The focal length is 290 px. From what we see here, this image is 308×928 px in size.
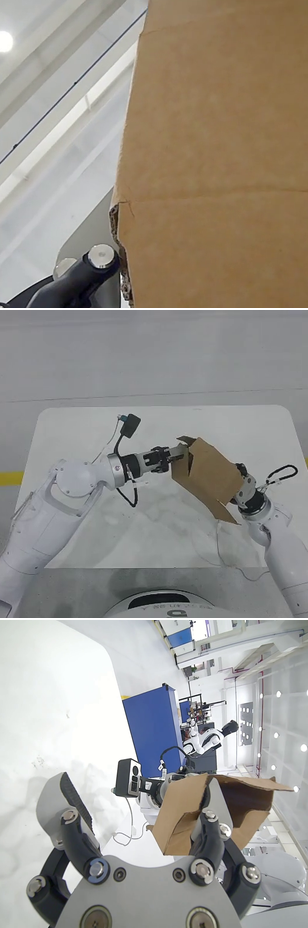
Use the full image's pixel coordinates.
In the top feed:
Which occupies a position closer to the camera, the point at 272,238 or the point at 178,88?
the point at 272,238

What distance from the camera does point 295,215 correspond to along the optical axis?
70 millimetres

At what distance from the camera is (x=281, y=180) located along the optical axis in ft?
0.245

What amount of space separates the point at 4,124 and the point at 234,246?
3871 millimetres

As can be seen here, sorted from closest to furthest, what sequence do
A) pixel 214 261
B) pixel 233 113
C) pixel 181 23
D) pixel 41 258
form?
pixel 214 261 < pixel 233 113 < pixel 181 23 < pixel 41 258

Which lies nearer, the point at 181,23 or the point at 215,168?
the point at 215,168

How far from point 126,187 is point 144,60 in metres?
0.048

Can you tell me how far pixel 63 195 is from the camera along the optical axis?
3619 mm

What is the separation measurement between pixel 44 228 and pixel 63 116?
1.447 m

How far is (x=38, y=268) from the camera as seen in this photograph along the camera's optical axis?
136.90 inches

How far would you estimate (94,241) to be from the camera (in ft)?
0.309

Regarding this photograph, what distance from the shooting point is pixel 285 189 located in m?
0.073

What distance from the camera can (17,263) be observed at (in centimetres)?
345.8

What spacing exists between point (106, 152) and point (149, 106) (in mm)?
3696

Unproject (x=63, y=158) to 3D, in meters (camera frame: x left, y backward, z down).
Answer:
(1.204, -3.657, 0.072)

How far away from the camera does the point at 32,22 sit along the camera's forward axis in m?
3.350

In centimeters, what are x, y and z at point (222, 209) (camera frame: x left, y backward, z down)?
(-1.5, -6.9, 1.4)
